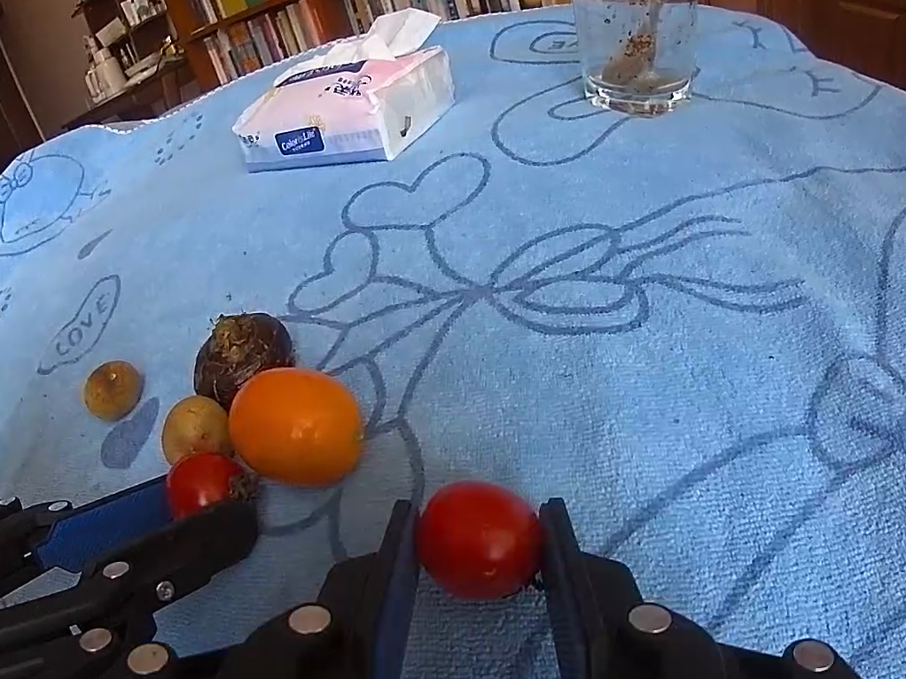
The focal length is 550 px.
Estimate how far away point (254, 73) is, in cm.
46.3
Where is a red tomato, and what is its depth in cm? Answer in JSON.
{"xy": [476, 534], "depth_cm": 11.0}
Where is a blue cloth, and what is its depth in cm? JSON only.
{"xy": [806, 373], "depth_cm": 14.5}
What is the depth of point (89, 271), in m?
0.31
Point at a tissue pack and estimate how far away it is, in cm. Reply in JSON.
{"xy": [333, 109], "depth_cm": 27.9}
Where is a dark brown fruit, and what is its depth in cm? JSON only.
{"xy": [254, 341], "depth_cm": 18.2}
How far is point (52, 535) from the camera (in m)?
0.12
